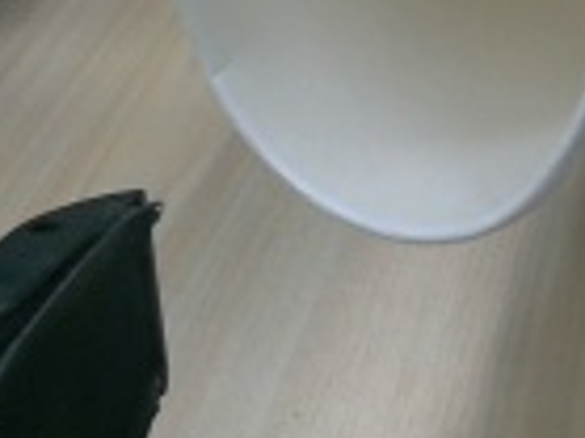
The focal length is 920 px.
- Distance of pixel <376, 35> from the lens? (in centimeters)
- 13.9 centimeters.
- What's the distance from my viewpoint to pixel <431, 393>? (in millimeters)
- 206 millimeters.
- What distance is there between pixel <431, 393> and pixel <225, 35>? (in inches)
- 4.2 inches.
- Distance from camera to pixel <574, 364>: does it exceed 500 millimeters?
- No.
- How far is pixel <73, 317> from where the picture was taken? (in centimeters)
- 8.2 centimeters.
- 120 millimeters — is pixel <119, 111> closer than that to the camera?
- No.
